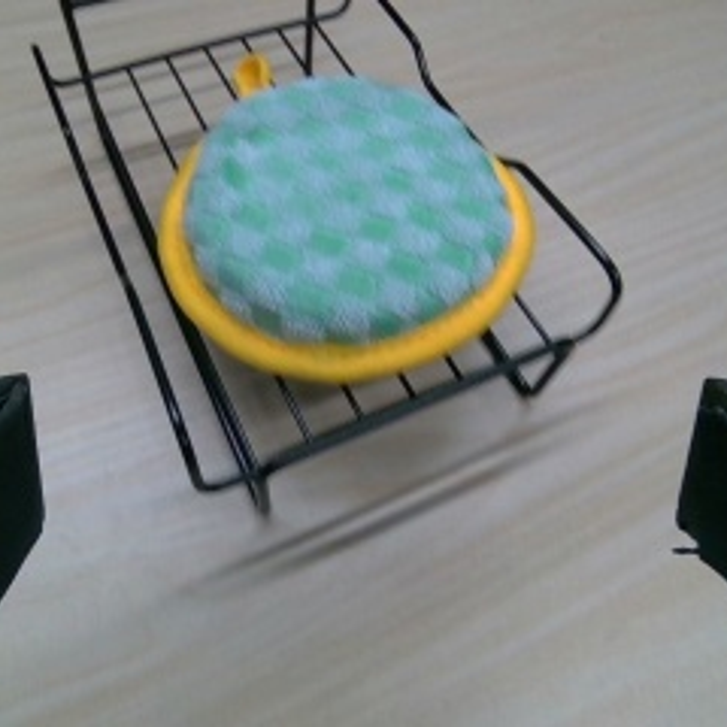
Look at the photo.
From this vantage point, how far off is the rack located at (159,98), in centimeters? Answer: Maybe 32.0 centimeters.
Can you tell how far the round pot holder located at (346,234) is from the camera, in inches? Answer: Around 7.8 inches.
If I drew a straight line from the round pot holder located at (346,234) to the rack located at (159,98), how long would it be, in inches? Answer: ~6.8 inches
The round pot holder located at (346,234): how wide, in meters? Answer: I'd say 0.114 meters.
